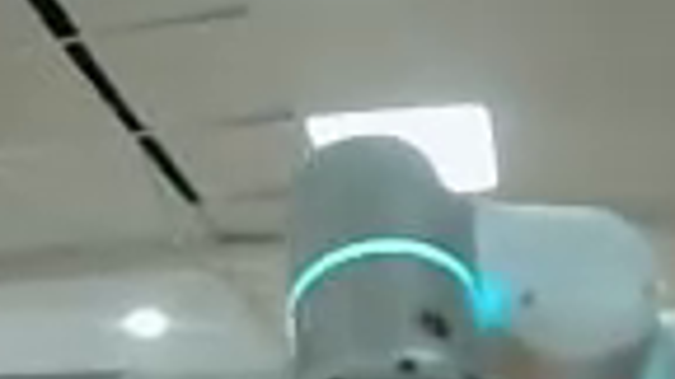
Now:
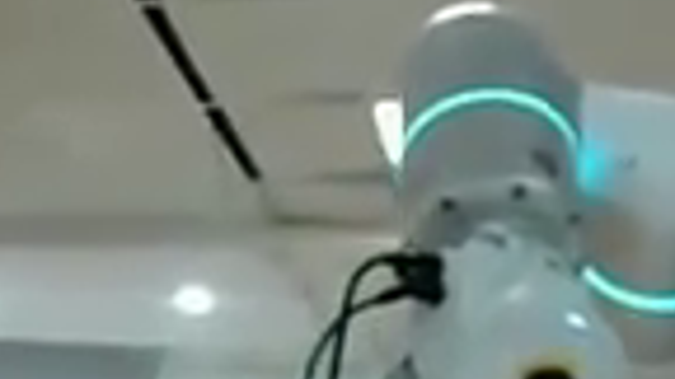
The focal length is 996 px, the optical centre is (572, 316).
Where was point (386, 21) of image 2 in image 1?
[306, 37]
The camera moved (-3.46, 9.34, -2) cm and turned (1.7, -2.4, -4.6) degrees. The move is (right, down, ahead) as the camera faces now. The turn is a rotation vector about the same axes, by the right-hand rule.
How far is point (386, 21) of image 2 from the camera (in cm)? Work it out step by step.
In image 1: (306, 37)
Lens distortion: too large to triangulate
Depth by eye ≈ 276.7 cm
